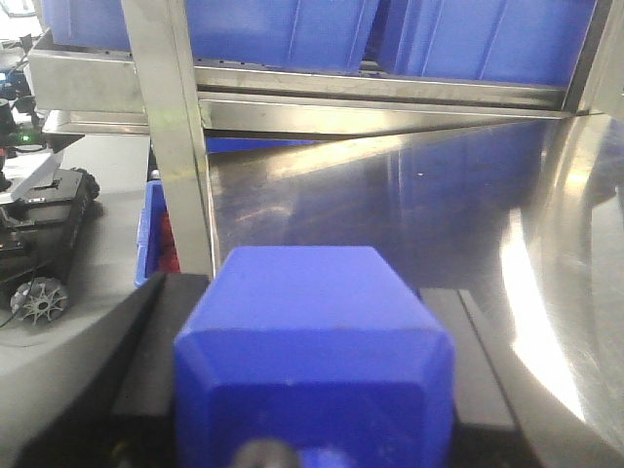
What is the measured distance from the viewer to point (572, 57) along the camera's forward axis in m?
0.729

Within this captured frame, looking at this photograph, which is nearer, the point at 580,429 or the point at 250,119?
the point at 580,429

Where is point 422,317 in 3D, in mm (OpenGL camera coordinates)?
(20, -17, -79)

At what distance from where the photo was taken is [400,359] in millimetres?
70

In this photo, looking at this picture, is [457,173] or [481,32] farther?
[481,32]

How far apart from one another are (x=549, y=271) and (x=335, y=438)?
437mm

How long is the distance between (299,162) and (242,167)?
7.3cm

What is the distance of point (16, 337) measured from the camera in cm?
127.9

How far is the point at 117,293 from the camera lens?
1415mm

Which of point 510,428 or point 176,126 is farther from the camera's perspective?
point 176,126

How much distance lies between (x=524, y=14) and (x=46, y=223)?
1.339 m

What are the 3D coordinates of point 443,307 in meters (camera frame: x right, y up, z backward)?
(0.031, -0.021, -0.105)

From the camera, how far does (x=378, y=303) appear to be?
8.7 cm

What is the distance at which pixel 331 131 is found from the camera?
0.659m

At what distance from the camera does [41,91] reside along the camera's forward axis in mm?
583

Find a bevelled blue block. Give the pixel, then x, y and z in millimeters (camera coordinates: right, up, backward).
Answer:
[312,370], at (2, -23, -69)

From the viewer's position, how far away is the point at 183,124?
59.6 centimetres
